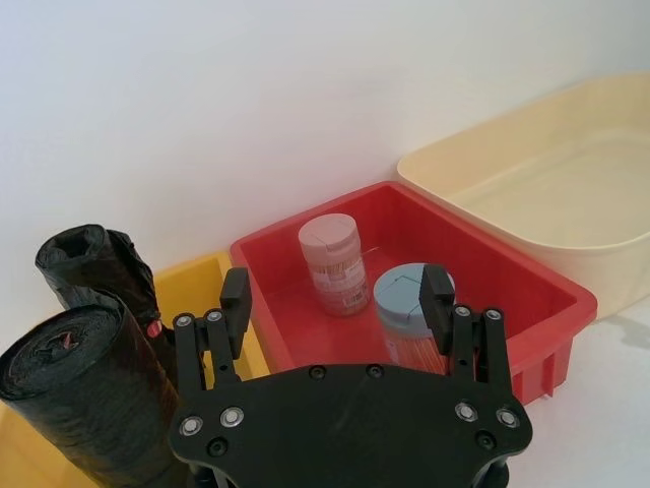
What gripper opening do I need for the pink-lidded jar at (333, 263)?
4.8 cm
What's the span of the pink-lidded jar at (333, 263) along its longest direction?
9.2 cm
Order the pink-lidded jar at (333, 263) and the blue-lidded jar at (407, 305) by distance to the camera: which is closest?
the blue-lidded jar
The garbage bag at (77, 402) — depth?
13.4 cm
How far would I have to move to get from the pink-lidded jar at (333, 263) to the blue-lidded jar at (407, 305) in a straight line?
10.5 cm
